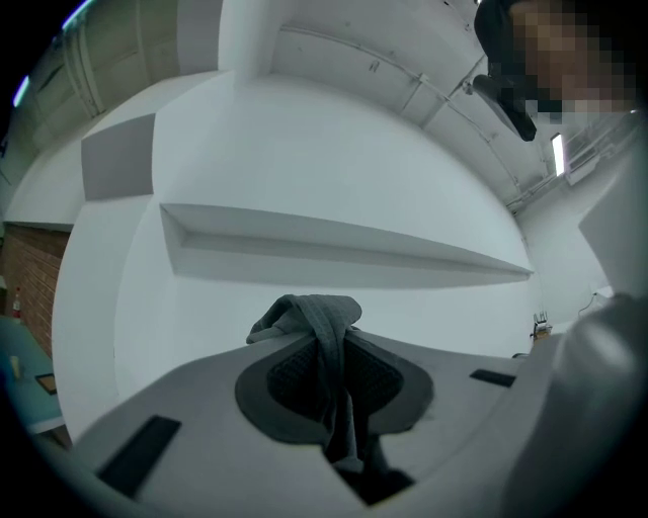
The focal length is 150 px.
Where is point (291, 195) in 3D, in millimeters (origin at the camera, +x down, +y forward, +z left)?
(-156, 370, 89)

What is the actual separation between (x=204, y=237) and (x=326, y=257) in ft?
1.339

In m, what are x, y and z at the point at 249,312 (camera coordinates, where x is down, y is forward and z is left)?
(0.156, 0.386, 0.213)

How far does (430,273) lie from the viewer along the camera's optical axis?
65.0 cm

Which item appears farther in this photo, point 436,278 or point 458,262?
point 458,262

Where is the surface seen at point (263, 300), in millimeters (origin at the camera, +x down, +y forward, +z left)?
(127, 408, 177)

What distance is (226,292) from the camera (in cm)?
38.2

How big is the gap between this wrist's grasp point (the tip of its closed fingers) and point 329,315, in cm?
1.3

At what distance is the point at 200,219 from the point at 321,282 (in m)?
0.397

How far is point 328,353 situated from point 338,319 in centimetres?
2.5

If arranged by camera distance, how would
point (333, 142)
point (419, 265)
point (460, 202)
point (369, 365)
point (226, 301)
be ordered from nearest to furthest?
1. point (369, 365)
2. point (226, 301)
3. point (333, 142)
4. point (419, 265)
5. point (460, 202)

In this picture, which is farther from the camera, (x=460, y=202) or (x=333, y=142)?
(x=460, y=202)

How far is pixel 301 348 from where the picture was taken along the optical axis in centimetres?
8.2

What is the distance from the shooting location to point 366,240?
490 mm

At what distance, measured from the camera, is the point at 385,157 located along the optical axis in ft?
1.993

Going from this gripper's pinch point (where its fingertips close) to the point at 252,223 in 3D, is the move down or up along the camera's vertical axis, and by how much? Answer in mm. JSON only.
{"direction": "up", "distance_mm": 143}

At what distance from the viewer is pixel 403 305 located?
543mm

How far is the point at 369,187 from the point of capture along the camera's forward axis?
0.478 meters

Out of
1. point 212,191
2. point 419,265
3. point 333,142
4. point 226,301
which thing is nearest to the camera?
point 212,191

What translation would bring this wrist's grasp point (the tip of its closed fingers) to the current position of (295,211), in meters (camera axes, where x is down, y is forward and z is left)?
(-0.162, 0.248, 0.083)

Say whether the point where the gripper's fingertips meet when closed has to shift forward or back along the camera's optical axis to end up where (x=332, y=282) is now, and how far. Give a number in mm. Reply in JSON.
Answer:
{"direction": "forward", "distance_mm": 379}

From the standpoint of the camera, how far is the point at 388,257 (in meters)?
0.595

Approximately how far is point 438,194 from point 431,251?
0.328 metres

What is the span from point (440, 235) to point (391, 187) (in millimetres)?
275

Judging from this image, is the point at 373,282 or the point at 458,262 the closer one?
the point at 373,282

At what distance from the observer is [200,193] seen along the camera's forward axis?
0.297 m

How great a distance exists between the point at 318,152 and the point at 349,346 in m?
0.571
